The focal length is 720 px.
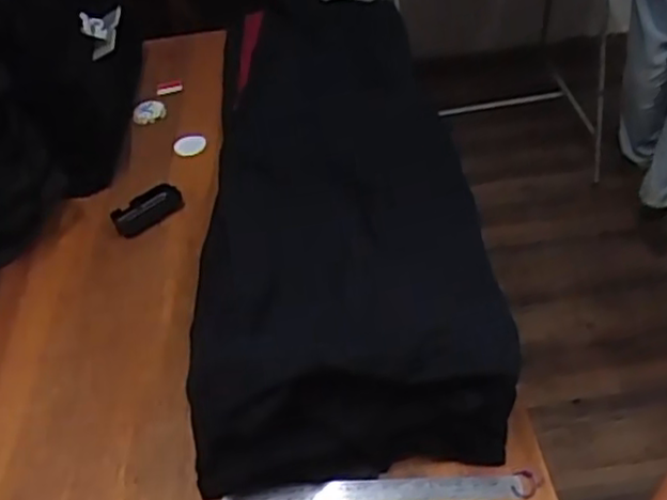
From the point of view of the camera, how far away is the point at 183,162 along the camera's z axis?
1.23 meters

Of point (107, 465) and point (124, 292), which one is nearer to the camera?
point (107, 465)

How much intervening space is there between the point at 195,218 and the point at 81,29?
390mm

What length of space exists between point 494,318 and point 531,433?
0.483 ft

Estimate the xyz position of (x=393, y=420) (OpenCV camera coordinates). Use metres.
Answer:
(0.063, 0.178, 0.740)

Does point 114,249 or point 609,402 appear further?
point 609,402

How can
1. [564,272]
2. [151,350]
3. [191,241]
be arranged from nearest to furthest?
[151,350] < [191,241] < [564,272]

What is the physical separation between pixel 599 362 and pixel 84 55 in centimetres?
139.8

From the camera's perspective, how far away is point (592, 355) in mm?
1846

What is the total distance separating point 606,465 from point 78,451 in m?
1.20

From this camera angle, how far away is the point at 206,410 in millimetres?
697

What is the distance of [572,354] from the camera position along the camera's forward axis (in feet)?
6.05

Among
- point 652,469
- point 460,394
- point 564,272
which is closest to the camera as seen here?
point 460,394

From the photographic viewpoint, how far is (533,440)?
806 millimetres

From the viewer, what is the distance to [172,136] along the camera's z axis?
1302 millimetres

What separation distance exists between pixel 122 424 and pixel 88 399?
0.235ft

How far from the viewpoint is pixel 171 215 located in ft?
3.68

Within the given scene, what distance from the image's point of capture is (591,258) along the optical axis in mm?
2138

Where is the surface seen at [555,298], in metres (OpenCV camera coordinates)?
(0.633, 0.139, 2.011)

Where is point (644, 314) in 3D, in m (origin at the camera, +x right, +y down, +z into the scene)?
(0.867, 0.180, 1.954)

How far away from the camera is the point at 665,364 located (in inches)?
71.44

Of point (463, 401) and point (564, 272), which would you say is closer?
point (463, 401)

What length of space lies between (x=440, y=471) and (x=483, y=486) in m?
0.05
